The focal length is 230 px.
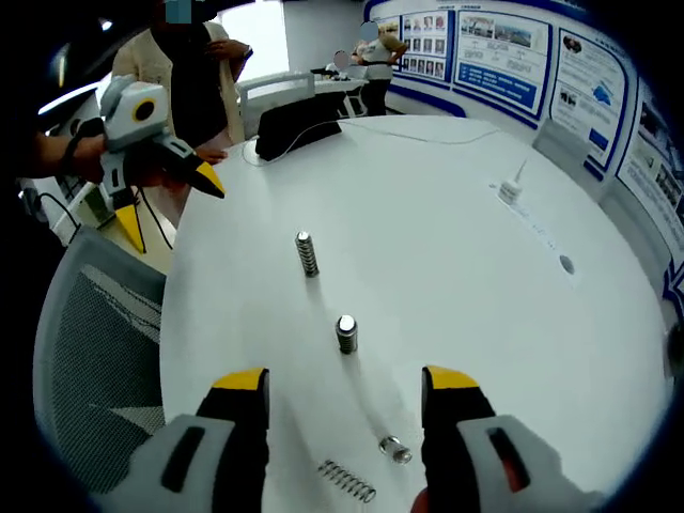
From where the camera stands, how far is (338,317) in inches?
8.54

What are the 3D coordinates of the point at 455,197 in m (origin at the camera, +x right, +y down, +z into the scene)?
(0.185, -0.114, 0.337)

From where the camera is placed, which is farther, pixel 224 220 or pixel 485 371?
pixel 224 220

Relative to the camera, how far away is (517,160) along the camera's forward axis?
1.552 ft

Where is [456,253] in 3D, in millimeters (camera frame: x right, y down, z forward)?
(140, -13, 262)

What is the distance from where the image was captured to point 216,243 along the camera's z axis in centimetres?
29.0

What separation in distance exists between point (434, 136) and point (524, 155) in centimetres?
35.7

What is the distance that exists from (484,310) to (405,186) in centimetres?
23.8

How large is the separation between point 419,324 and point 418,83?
344.3 centimetres

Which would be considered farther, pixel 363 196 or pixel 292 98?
pixel 292 98

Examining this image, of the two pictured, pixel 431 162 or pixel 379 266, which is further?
pixel 431 162

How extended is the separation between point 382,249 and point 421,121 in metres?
0.617

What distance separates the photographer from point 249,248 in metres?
0.279

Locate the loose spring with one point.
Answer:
(348,481)

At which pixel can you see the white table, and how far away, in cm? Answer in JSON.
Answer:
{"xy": [449, 214], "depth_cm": 30.8}

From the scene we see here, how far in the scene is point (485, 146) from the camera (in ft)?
1.665

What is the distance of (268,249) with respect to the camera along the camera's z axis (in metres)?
0.277

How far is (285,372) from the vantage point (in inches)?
7.22

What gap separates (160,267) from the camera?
1.291 metres
